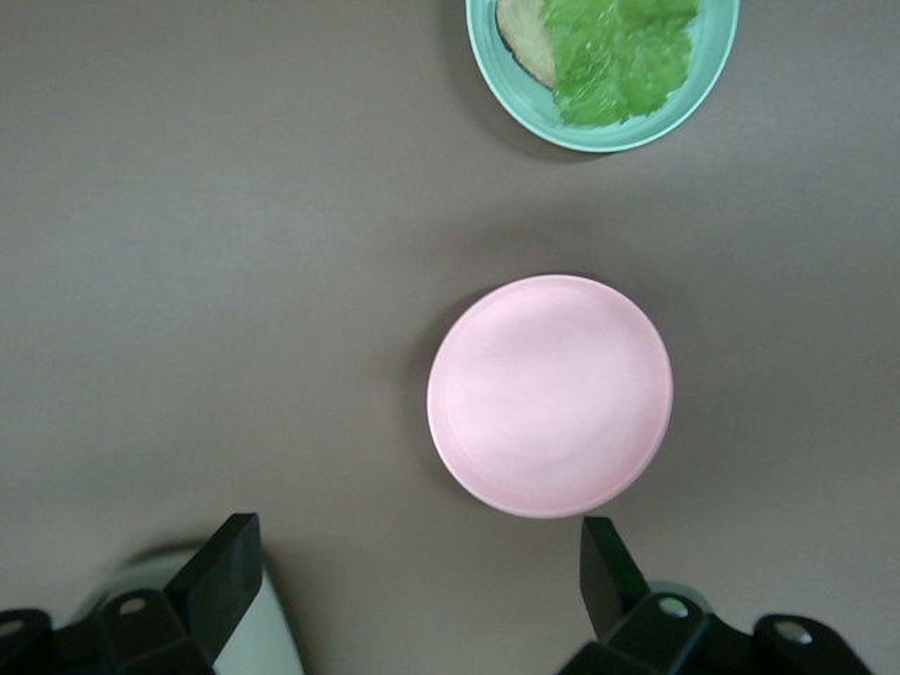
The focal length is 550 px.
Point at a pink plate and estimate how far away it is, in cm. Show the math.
Position in the image: (551, 378)
Edge pixels: (428, 396), (671, 396)
Apparent span = 671 - 428 = 243 px
Actual span: about 19.9 cm
Distance = focal length * actual span / apparent span = 550 * 19.9 / 243 = 45.0 cm
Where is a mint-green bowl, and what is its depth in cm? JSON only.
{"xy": [521, 94], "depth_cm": 40.7}
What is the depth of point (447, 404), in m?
0.446
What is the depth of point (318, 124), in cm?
40.7
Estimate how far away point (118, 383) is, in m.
0.430
